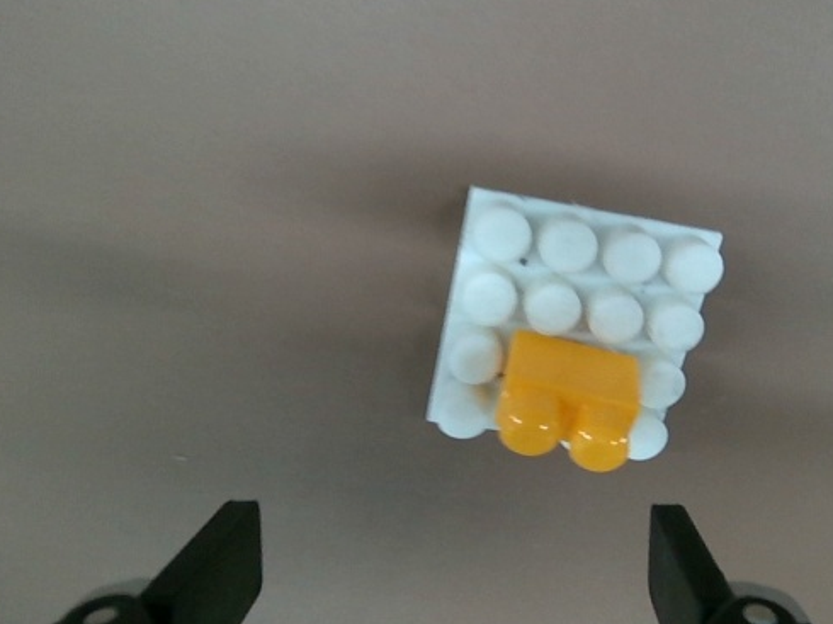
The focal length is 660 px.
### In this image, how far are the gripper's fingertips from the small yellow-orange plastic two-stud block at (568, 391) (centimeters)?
It's 14.0 cm.

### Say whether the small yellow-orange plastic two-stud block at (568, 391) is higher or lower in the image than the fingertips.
The small yellow-orange plastic two-stud block at (568, 391) is higher in the image.

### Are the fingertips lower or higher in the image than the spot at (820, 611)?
The fingertips are higher in the image.

